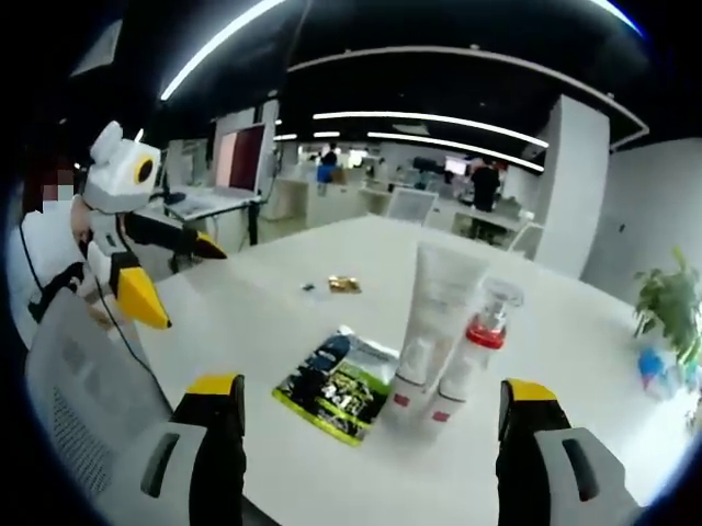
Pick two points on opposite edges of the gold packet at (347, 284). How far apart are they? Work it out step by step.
True size ≈ 6.4 cm
Edges: (329, 284), (359, 284)
Size in the image = 359 - 329 = 30 px
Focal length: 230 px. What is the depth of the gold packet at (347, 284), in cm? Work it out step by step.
Distance from the camera = focal length × true size / size in the image = 230 × 6.4 / 30 = 49.1 cm
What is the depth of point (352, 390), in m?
0.25
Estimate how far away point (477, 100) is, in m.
2.76
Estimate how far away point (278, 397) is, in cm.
22.8
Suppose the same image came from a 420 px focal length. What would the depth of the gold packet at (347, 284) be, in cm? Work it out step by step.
Distance from the camera = focal length × true size / size in the image = 420 × 6.4 / 30 = 89.6 cm
